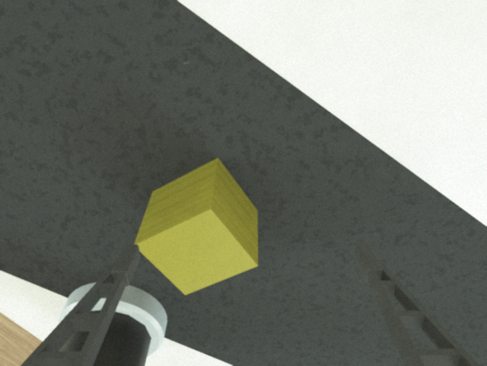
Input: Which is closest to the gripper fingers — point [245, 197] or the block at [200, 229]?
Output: The block at [200, 229] is closer.
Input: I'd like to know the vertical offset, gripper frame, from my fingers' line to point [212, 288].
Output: A correction of 4.8 in down.
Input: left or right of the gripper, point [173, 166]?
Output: Hmm, left.
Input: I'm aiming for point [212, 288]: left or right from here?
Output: It's left for point [212, 288].
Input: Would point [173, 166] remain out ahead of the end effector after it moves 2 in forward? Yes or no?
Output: Yes.
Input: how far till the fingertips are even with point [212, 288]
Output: About 5.0 in along the axis.
